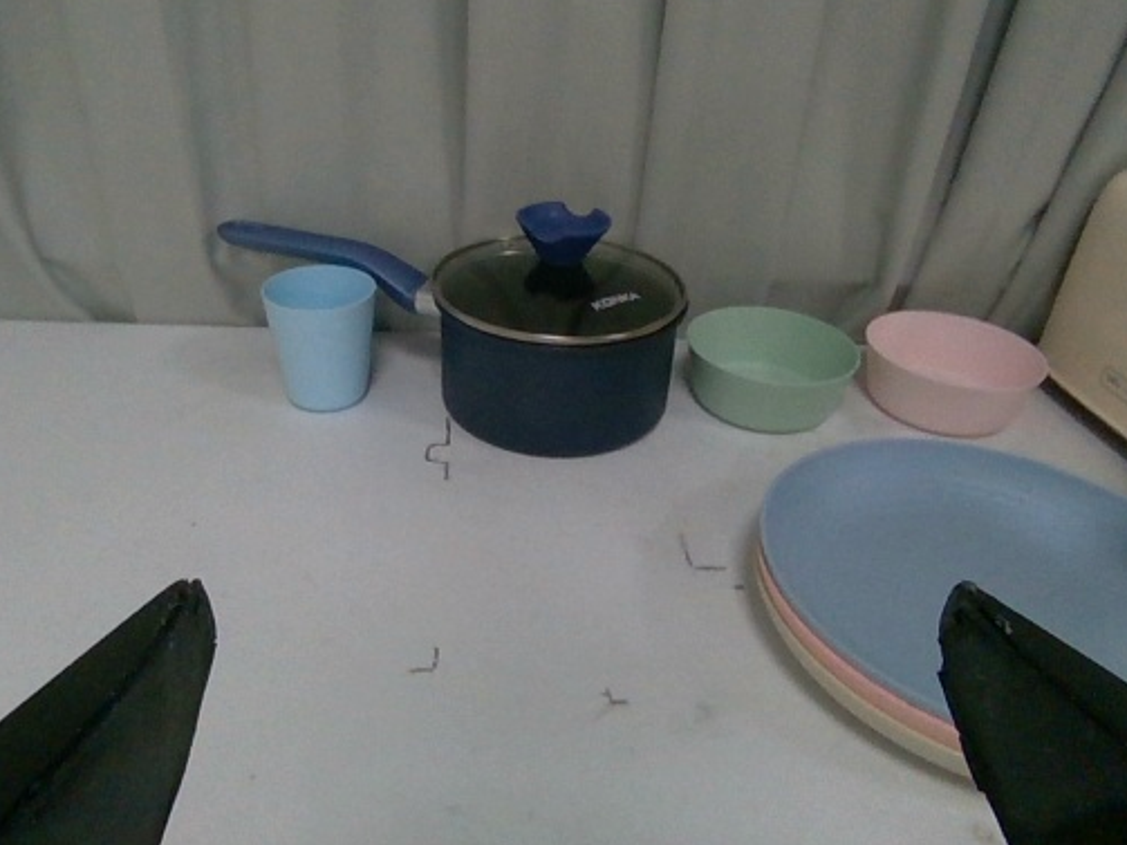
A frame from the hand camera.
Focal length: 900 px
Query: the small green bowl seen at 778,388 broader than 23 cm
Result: Nope.
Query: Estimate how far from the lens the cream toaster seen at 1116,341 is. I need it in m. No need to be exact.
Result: 0.60 m.
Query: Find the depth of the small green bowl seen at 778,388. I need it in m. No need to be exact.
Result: 0.58 m.
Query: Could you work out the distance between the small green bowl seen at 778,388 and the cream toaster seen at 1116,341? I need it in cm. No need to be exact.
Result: 24 cm.
